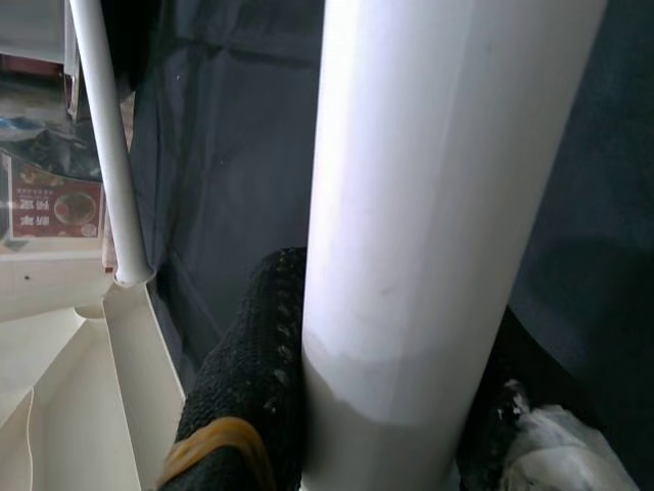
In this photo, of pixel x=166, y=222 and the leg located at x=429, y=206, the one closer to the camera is the leg located at x=429, y=206.
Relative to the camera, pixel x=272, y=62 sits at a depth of 249 mm.
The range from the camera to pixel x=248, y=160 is 279 mm.
